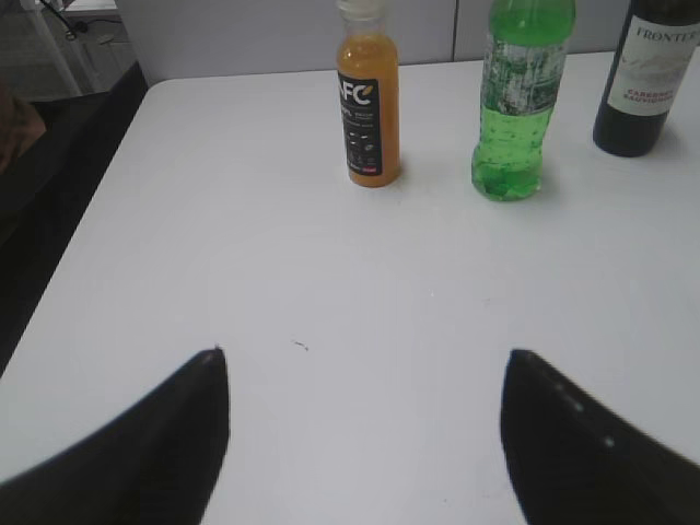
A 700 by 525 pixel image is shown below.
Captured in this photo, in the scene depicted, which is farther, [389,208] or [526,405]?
[389,208]

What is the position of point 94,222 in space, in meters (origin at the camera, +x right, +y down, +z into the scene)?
(-0.243, -0.023, 0.508)

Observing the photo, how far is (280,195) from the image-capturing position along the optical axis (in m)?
0.522

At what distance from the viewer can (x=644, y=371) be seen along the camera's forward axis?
0.365m

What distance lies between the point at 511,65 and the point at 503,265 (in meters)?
0.155

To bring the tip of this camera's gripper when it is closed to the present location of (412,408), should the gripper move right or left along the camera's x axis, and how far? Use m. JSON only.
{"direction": "right", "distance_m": 0.037}

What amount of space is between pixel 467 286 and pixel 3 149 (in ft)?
1.620

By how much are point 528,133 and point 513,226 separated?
8.2 centimetres

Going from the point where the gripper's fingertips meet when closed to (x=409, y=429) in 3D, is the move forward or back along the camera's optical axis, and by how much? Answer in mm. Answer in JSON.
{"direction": "forward", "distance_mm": 228}

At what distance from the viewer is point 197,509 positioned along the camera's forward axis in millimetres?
102

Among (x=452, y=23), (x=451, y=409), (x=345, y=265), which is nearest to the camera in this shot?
(x=451, y=409)

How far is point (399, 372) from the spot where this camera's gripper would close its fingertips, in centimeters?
26.6

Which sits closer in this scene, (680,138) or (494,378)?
(494,378)

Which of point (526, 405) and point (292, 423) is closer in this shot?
point (526, 405)

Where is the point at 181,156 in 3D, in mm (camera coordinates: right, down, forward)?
(-184, -96, 575)

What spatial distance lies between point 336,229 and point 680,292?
10.97 inches

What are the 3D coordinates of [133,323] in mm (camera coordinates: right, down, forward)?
(-173, 60, 424)

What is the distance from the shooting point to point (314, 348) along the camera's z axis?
39.7 centimetres

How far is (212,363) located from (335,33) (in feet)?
2.021

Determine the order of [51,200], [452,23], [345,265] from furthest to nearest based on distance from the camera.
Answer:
[452,23] > [51,200] > [345,265]

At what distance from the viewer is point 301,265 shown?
45.7 centimetres

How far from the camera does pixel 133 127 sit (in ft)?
2.028

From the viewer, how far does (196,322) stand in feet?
1.384

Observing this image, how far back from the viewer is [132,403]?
0.376 m

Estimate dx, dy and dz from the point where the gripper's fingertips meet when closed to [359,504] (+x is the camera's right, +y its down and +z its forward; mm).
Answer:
(1, 120, 199)

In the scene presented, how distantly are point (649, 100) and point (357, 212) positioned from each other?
27.1cm

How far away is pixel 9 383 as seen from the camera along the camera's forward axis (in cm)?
39.1
